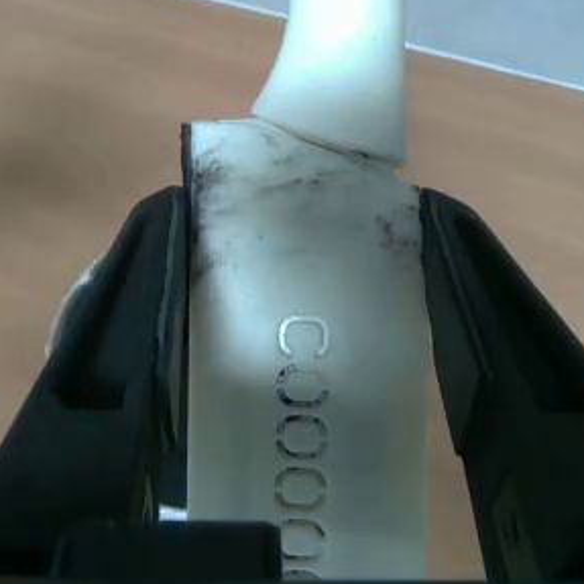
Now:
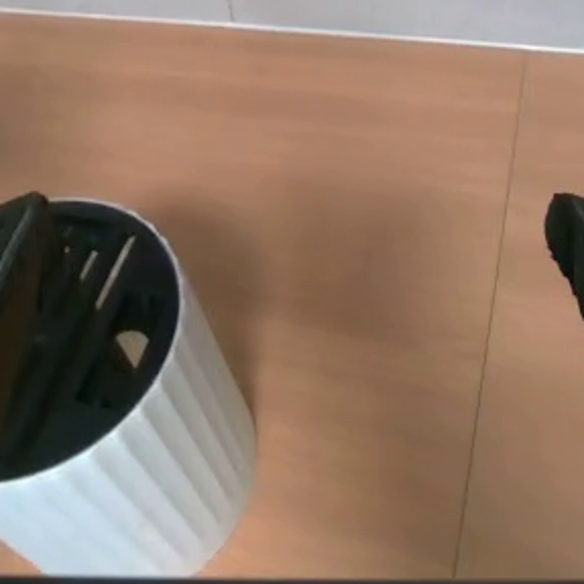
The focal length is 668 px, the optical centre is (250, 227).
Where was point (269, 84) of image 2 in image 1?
[417, 109]
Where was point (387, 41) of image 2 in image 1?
[550, 86]
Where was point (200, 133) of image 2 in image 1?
hidden
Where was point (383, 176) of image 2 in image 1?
[530, 227]
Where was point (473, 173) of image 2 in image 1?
out of view
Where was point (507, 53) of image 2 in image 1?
out of view
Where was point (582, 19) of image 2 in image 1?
out of view
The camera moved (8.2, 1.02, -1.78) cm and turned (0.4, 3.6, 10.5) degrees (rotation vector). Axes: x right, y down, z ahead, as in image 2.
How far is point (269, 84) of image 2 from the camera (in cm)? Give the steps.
Same point in image 1: (417, 109)
Lens distortion: small
Without the rotation = (417, 109) rotated by (-0.4, -3.6, -10.5) degrees = (350, 91)
Disparity in x = 350 - 269 = 81 px
Pixels from centre = 350 - 250 = 100 px
Depth = (focal length * move right - pixels from centre * move ahead) / disparity = (668 * 8.2 - 100 * (-1.78)) / 81 = (5477.6 - (-178)) / 81 = 5655.6 / 81 = 69.8 cm
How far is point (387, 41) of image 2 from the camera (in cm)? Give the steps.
Same point in image 1: (550, 86)
Lens distortion: small
Without the rotation = (550, 86) rotated by (-0.4, -3.6, -10.5) degrees = (472, 47)
Disparity in x = 472 - 387 = 85 px
Pixels from centre = 472 - 250 = 222 px
Depth = (focal length * move right - pixels from centre * move ahead) / disparity = (668 * 8.2 - 222 * (-1.78)) / 85 = (5477.6 - (-395.16)) / 85 = 5872.76 / 85 = 69.1 cm
